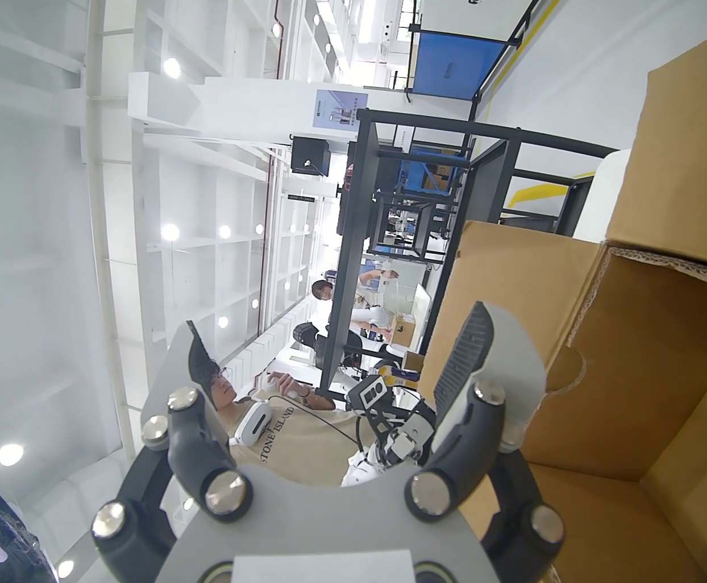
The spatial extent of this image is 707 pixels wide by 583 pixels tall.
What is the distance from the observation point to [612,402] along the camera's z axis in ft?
0.813

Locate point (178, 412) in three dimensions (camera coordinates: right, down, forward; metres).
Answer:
(-0.047, 0.033, 0.071)

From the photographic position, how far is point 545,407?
0.262 meters

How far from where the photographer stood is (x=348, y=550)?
0.049 metres

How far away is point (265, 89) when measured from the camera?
333.9cm

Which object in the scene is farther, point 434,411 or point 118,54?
point 118,54

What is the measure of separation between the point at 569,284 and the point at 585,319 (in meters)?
0.032

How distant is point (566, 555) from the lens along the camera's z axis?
206 millimetres

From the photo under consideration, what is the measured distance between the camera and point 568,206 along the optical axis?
937mm

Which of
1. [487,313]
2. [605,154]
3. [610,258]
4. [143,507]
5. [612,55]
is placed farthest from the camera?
[612,55]

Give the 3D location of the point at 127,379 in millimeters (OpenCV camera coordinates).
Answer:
(-2939, 1158, 3394)

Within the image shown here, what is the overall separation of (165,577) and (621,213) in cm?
29.9

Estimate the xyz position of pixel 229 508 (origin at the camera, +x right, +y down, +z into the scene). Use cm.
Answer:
(-2.4, 4.2, 5.1)

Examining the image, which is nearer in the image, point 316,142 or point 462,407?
point 462,407

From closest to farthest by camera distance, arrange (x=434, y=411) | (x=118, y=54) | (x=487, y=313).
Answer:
(x=487, y=313), (x=434, y=411), (x=118, y=54)

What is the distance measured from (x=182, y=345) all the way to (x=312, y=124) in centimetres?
399.2

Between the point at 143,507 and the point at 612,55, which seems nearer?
the point at 143,507

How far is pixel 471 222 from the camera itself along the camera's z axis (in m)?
0.282

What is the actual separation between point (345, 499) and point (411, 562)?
0.017 m

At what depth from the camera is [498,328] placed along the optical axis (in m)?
0.083

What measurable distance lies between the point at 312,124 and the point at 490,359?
402.1cm

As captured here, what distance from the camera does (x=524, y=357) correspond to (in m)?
0.079

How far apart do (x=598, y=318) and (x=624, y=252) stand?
63mm
